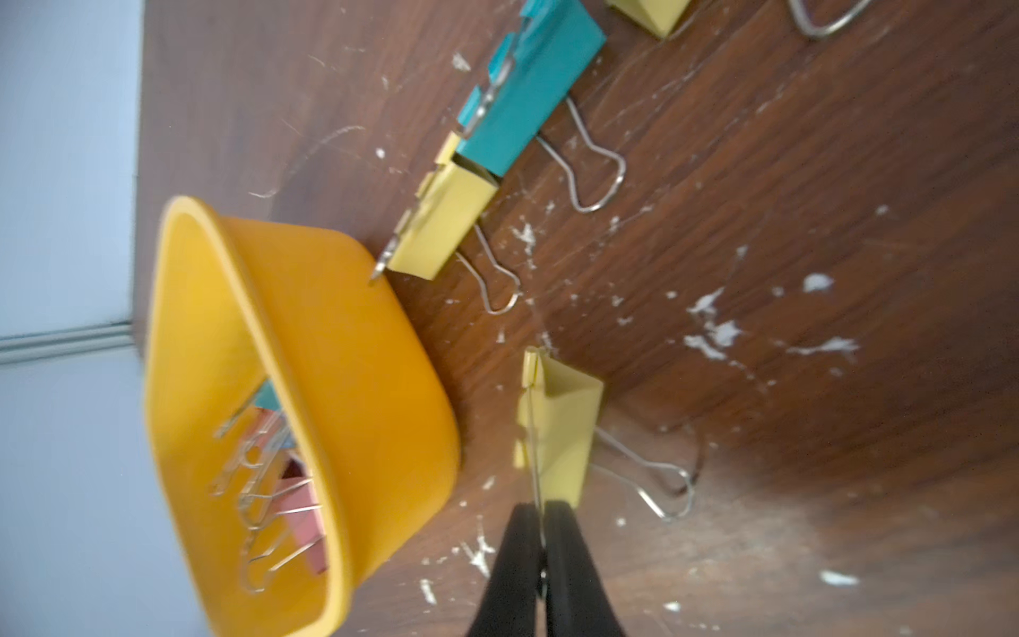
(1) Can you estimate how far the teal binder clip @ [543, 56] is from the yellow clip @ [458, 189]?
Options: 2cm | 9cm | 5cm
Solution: 5cm
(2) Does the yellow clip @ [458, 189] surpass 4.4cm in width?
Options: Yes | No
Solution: No
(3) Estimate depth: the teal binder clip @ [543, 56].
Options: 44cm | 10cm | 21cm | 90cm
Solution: 10cm
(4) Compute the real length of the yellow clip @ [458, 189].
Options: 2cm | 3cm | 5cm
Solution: 5cm
